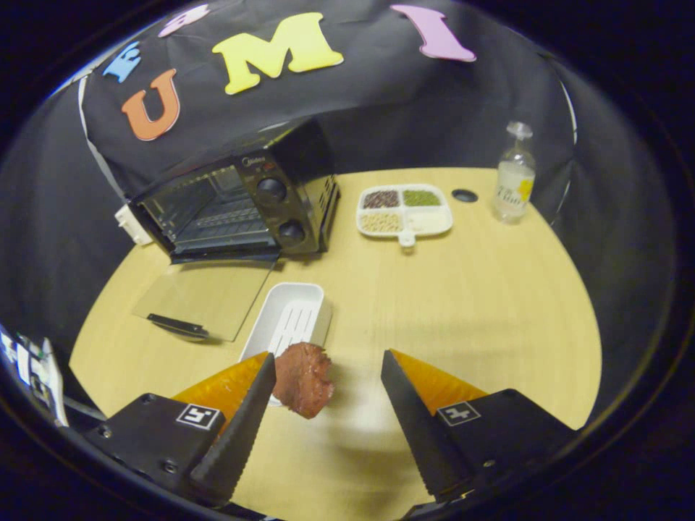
Given the white divided dish seen at (404, 210) and the wooden table seen at (475, 304), return the one farther from the camera.
Answer:
The white divided dish.
How far does the camera sit from the empty white ribbed tray seen at (287, 318)? Answer in inches.
Answer:
About 10.8 inches.
Where along the depth axis is the spot at (158, 158), counting from the camera? Answer in inches.
Answer:
About 22.1 inches.
Is the separation between the spot at (220, 362) and the camera under 20 inches? True or false?
Answer:
True.
How far is the black toaster oven seen at (243, 207) from where the picture was taken? Answer in inches.
Answer:
About 17.2 inches.
Compared with the spot at (488, 402), is the spot at (148, 285) closer to the camera? True or false?
Answer:
False.
